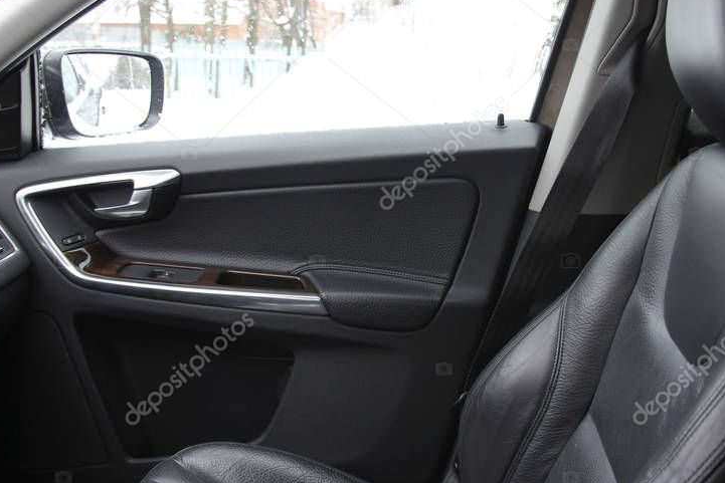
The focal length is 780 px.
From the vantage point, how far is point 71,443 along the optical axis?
6.02ft

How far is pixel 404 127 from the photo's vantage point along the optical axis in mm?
1891

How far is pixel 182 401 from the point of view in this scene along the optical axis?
1.89 meters

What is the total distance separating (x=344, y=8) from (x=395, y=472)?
3.77 feet

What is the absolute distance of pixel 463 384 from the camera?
1.84m

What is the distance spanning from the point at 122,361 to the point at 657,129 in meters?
1.34

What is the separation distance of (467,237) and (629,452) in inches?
34.6

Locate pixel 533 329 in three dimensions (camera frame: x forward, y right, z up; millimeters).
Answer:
(1314, 288, -149)

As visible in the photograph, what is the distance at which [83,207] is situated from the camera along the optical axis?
1815 millimetres

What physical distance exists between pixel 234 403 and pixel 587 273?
988 millimetres

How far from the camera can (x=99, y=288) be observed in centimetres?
178

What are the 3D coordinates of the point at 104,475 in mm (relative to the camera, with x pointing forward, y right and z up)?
(1850, -595, -539)

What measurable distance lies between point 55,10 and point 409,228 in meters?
0.88

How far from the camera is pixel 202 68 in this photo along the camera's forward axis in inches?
77.9

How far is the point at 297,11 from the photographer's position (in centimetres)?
197

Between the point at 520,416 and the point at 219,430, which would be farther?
the point at 219,430

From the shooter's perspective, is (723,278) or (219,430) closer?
(723,278)

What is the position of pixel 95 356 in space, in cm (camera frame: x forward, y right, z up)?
(182, -61, -26)

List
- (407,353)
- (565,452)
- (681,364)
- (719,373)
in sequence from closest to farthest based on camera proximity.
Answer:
(719,373) < (681,364) < (565,452) < (407,353)

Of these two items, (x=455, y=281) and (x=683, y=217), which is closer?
(x=683, y=217)

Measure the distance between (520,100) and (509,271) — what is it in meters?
0.45

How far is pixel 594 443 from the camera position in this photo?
1.13 meters

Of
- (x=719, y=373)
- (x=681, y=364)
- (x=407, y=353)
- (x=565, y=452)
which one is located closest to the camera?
(x=719, y=373)
